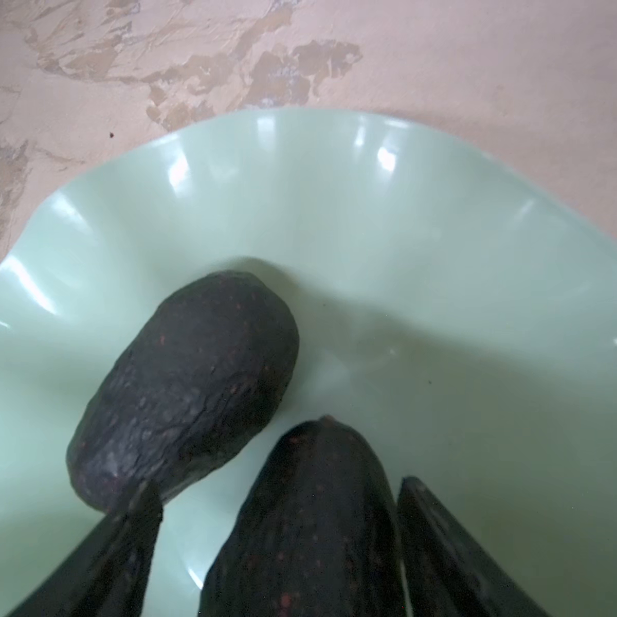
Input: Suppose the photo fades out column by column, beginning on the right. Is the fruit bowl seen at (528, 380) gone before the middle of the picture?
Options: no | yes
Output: yes
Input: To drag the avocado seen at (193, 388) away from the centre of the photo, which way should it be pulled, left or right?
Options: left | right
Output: left
